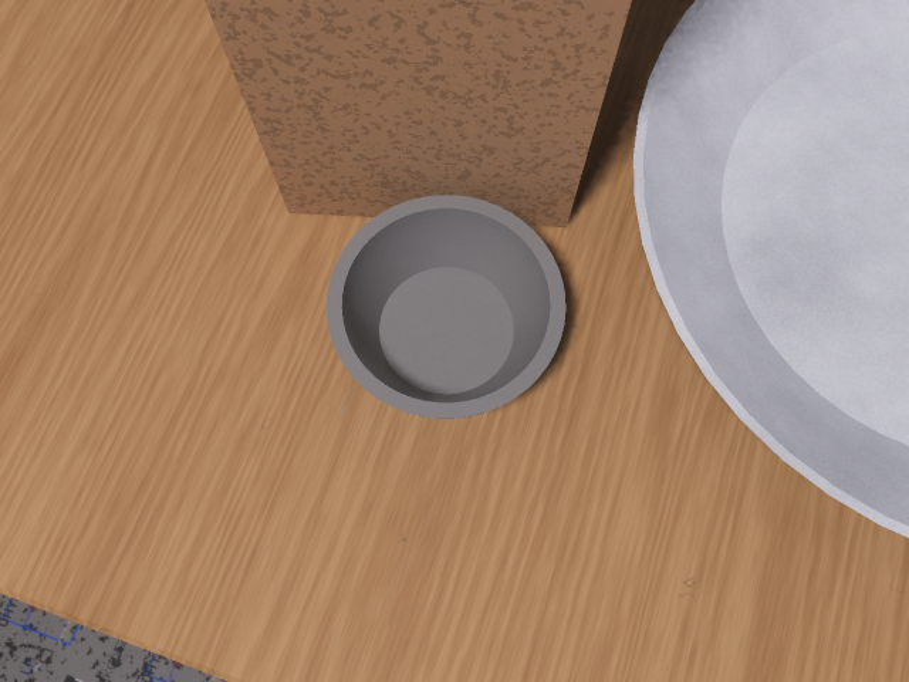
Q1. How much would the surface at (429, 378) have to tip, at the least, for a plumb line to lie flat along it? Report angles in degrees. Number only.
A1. 90

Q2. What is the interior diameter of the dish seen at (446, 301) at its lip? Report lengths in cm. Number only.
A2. 6.6

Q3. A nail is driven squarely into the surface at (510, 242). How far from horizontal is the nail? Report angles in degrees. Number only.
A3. 16

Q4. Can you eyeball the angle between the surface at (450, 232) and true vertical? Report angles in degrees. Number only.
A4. 21

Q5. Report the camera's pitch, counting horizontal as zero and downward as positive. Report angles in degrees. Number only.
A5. 71

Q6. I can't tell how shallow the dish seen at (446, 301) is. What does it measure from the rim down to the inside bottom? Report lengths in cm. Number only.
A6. 2.6

